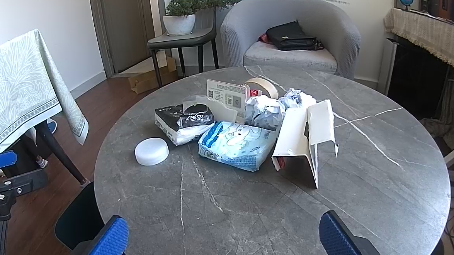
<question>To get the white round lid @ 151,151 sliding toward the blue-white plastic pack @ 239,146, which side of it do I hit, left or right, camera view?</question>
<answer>Left</answer>
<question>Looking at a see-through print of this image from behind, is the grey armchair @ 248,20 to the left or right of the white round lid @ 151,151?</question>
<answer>Left</answer>
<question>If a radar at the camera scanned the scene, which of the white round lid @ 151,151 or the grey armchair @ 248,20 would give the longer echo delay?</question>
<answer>The grey armchair</answer>
